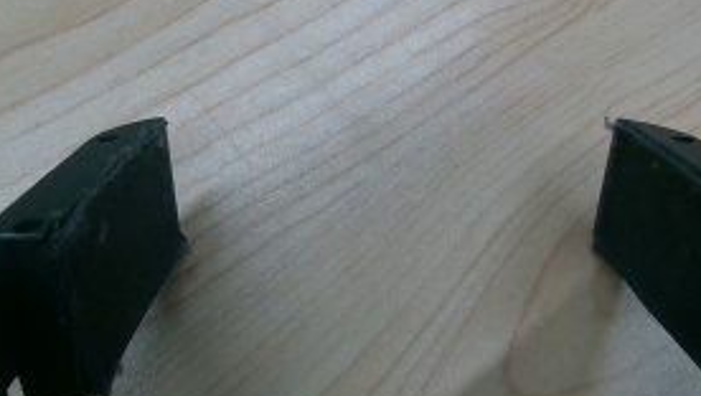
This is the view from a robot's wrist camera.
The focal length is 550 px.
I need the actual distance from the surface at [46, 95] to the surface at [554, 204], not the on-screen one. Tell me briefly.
approx 10.8 centimeters
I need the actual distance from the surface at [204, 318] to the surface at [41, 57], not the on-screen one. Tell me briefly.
approx 7.0 centimeters
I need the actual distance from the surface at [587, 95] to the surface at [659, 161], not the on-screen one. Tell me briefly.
approx 4.1 centimeters
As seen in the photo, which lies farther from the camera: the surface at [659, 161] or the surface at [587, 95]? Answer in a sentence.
The more distant is the surface at [587, 95].
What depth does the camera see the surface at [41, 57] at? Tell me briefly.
Depth: 11.9 centimeters.
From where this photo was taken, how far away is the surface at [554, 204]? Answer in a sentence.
The surface at [554, 204] sits about 10.9 centimeters away.
